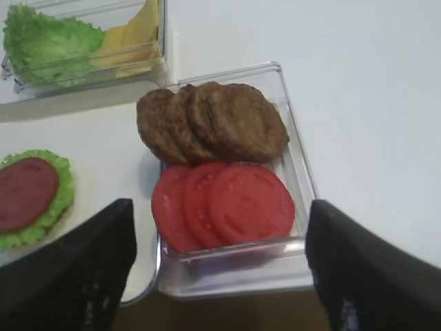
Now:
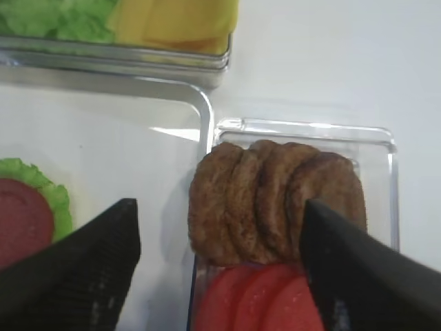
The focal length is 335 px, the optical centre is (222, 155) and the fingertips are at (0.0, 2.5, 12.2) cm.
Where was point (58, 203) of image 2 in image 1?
[62, 167]
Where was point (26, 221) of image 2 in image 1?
[39, 180]
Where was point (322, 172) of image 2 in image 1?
[229, 88]
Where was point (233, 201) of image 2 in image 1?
[170, 112]
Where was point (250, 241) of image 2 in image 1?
[186, 136]
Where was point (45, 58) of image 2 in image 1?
[52, 86]
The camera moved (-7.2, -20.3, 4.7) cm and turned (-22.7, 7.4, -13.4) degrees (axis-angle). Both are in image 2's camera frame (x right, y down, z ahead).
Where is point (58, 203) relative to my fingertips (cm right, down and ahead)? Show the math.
In image 1: (62, 167)
Lens distortion: small
With the camera's turn undone = (62, 167) rotated by (22.7, -7.4, 13.4) degrees = (5, -27)
Disparity in y = -27 - 203 = -230 px
Pixels from centre = -27 - 155 = -182 px
Depth = (focal length * move down - pixels from centre * move ahead) / disparity = (335 * (-20.3) - (-182) * 4.7) / (-230) = (-6800.5 - (-855.4)) / (-230) = -5945.1 / (-230) = 25.8 cm
Right of the camera ~ -12.4 cm
Down from the camera ~ 3.7 cm
Offset = (right, down, depth) - fingertips = (-12.4, 3.7, 25.8) - (0.0, 2.5, 12.2) = (-12.4, 1.2, 13.6) cm
Between the fingers? no
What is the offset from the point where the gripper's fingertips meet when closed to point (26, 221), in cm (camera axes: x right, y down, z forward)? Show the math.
In image 1: (39, 180)
Lens distortion: small
With the camera's turn undone = (39, 180) rotated by (22.7, -7.4, 13.4) degrees = (-24, -18)
Disparity in y = -18 - 221 = -239 px
Pixels from centre = -18 - 155 = -173 px
Depth = (focal length * move down - pixels from centre * move ahead) / disparity = (335 * (-20.3) - (-173) * 4.7) / (-239) = (-6800.5 - (-813.1)) / (-239) = -5987.4 / (-239) = 25.1 cm
Right of the camera ~ -14.5 cm
Down from the camera ~ 4.9 cm
Offset = (right, down, depth) - fingertips = (-14.5, 4.9, 25.1) - (0.0, 2.5, 12.2) = (-14.5, 2.4, 12.9) cm
Between the fingers? no
